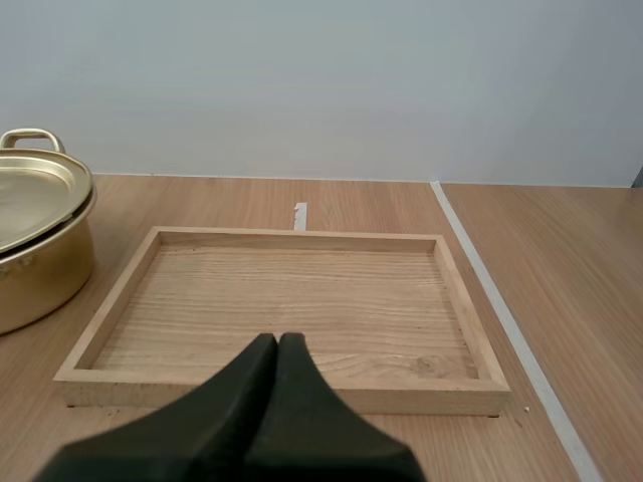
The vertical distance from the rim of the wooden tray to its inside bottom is 1.6 cm.
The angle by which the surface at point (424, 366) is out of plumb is 90 degrees.
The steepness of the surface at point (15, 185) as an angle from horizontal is 14 degrees.
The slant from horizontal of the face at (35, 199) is 11 degrees.
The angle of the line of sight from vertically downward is 55 degrees.
